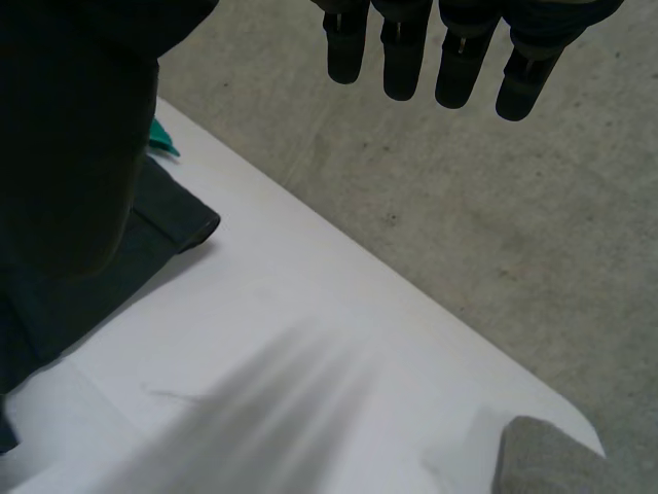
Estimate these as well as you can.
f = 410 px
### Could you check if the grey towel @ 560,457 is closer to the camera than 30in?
Yes

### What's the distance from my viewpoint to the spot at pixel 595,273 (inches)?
23.9in

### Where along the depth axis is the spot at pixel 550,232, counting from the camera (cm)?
62.2cm

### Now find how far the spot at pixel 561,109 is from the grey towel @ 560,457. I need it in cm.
47.2cm

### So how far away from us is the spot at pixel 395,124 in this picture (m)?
0.685m

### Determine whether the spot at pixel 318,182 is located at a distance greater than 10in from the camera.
Yes

